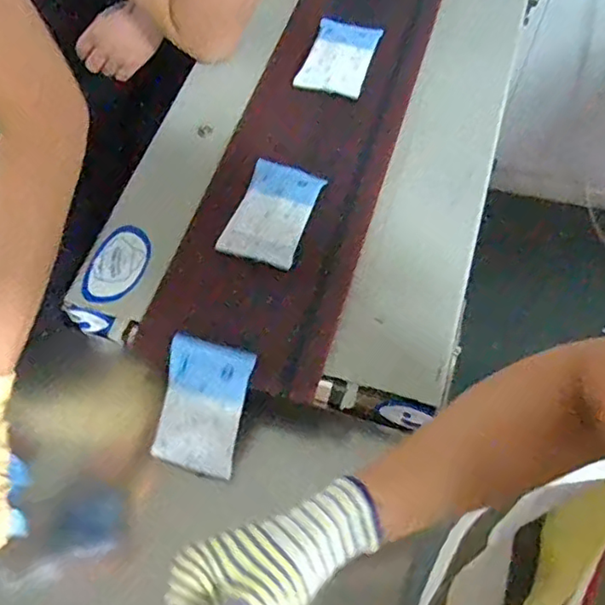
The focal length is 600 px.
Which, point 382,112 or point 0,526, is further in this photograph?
point 382,112

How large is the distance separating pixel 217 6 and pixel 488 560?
0.70 meters

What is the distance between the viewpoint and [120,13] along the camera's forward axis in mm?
809

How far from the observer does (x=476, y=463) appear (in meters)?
0.42

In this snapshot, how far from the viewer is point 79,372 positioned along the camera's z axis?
77.0 cm

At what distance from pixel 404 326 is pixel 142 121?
505 mm

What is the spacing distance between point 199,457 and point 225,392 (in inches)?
3.00

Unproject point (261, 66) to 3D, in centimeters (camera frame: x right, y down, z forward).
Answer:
(-5.5, -31.6, 80.4)

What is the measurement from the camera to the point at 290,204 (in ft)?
2.24

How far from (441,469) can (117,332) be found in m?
0.38

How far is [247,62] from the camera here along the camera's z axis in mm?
807

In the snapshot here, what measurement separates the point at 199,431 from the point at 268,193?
0.28 meters

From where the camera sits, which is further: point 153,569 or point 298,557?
point 153,569

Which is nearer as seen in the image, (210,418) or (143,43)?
(210,418)

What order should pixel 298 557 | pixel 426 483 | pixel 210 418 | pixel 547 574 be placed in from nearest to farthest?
1. pixel 298 557
2. pixel 547 574
3. pixel 426 483
4. pixel 210 418

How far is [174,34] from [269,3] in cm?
15.3

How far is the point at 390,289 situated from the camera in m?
0.65

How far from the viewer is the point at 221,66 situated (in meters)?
0.81

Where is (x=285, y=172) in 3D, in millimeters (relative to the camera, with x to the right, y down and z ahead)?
(-20, -154, 710)

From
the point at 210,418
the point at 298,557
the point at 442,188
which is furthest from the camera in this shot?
the point at 442,188

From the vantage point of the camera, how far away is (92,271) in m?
0.67

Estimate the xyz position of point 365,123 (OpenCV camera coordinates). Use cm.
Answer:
(8.2, -23.2, 77.8)

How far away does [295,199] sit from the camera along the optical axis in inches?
27.07
